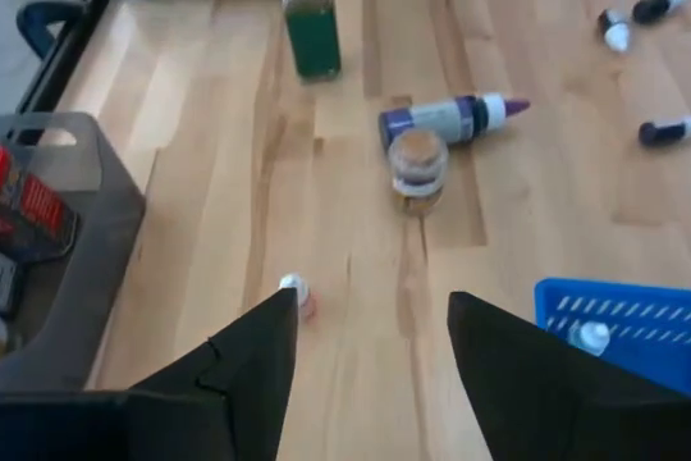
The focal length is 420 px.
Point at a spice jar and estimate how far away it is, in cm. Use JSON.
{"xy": [419, 154], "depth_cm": 26.9}
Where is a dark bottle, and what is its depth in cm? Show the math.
Location: (323, 56)
Endpoints: (291, 41), (337, 36)
Size in the image = √((337 - 291)² + (41 - 36)²) = 46 px
True size ≈ 4.0 cm
Distance = focal length · true size / size in the image = 420 · 4.0 / 46 = 36.5 cm
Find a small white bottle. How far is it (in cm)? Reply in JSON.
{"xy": [590, 337], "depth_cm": 21.3}
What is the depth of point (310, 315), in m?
0.282
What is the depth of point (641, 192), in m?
0.303
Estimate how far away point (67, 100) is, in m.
0.424
